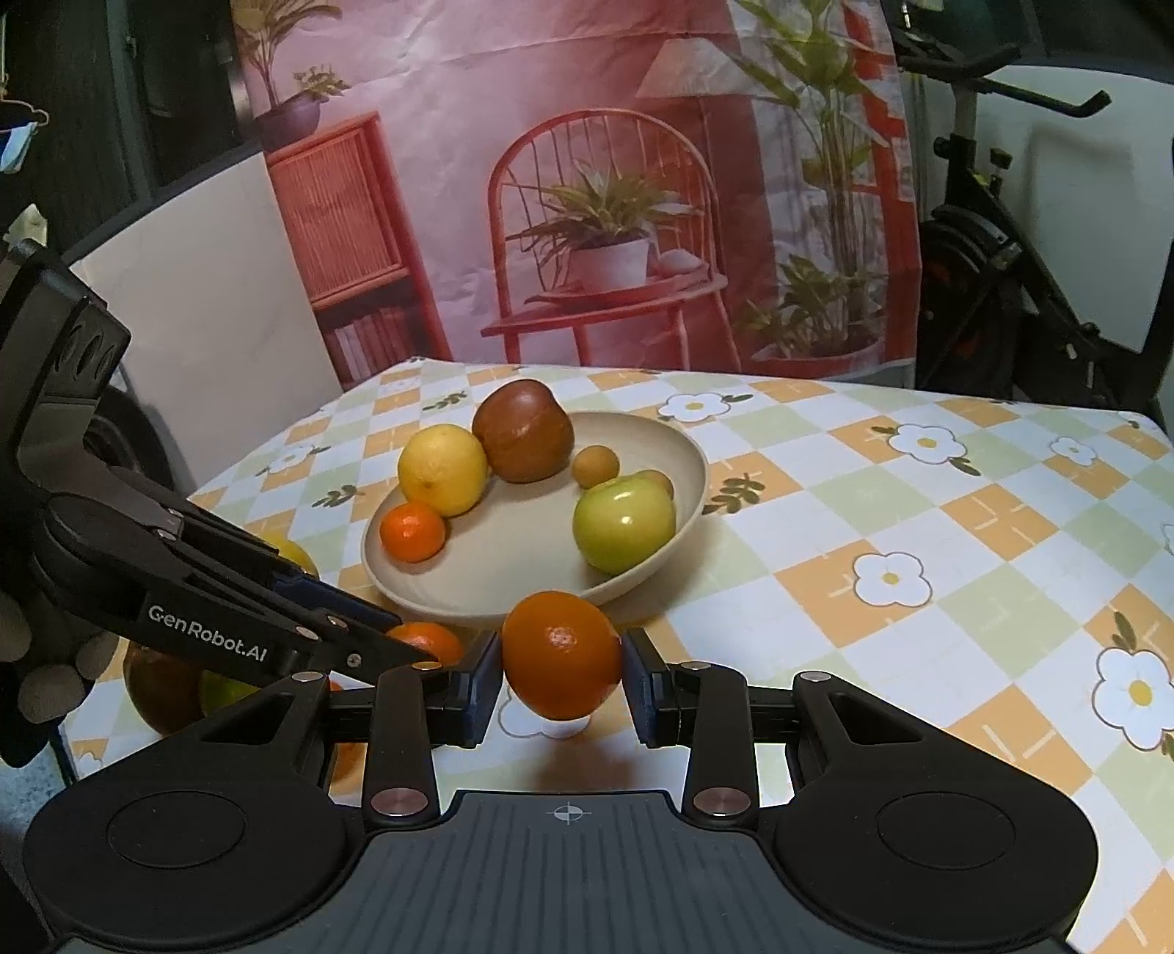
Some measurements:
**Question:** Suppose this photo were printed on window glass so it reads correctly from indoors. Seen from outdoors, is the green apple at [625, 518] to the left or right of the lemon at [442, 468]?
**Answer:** left

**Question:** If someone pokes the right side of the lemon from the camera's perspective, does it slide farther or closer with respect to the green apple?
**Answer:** farther

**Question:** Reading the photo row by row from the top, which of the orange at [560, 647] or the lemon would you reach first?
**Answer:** the lemon

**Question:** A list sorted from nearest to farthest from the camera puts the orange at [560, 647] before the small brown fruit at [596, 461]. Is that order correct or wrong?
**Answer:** correct

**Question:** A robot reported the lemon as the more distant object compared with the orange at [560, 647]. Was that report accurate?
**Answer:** yes

